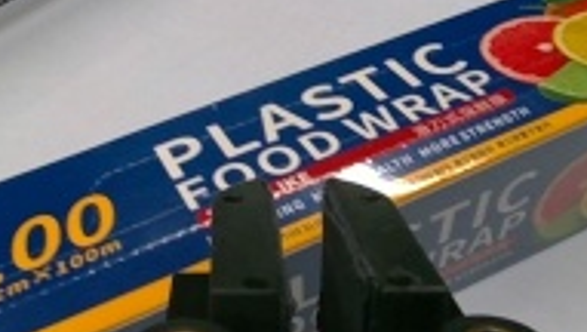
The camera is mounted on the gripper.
range to the plastic wrap box at (47, 250) (inches) ... 5.2
spatial distance pixel (198, 182) to pixel (109, 10) (inches) ... 7.4
